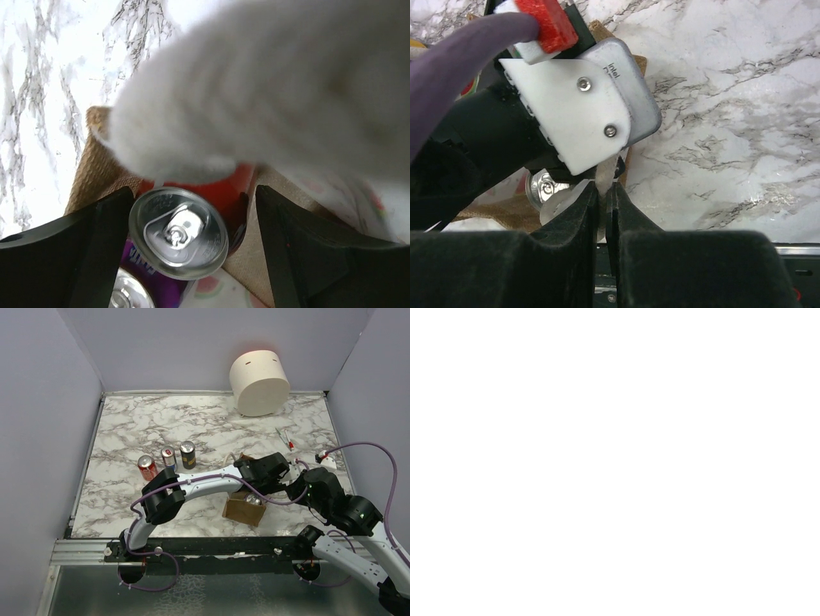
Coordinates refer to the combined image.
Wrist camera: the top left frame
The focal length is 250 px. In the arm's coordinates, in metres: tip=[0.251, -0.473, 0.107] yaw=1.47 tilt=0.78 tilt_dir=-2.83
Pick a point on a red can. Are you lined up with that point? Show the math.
Red can: at (178, 232)
Going straight down, the gripper lands at: (195, 188)
Error right in the image ≈ 0.004 m
Error up in the image ≈ -0.014 m
Image right, in the arm's axes = (cos(yaw), sin(yaw)) = (cos(1.47), sin(1.47)) = (0.101, 0.995)
Image up, in the arm's axes = (-sin(yaw), cos(yaw)) = (-0.995, 0.101)
Move = error right · image right + error up · image up = 0.004 · (0.101, 0.995) + (-0.014) · (-0.995, 0.101) = (0.014, 0.003) m
New position = tip + move = (0.251, -0.473) + (0.014, 0.003) = (0.265, -0.470) m
Length of the move = √(0.014² + 0.003²) = 0.014 m
Lined up (within 0.02 m)? 0.014 < 0.02, so yes
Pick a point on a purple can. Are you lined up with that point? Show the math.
Purple can: at (144, 272)
Going straight down, the gripper lands at: (195, 188)
Error right in the image ≈ -0.025 m
Error up in the image ≈ -0.050 m
Image right, in the arm's axes = (cos(yaw), sin(yaw)) = (cos(1.47), sin(1.47)) = (0.101, 0.995)
Image up, in the arm's axes = (-sin(yaw), cos(yaw)) = (-0.995, 0.101)
Move = error right · image right + error up · image up = -0.025 · (0.101, 0.995) + (-0.050) · (-0.995, 0.101) = (0.047, -0.030) m
New position = tip + move = (0.251, -0.473) + (0.047, -0.030) = (0.298, -0.503) m
Length of the move = √(0.047² + (-0.030)²) = 0.056 m
Lined up (within 0.02 m)? 0.056 ≥ 0.02, so no
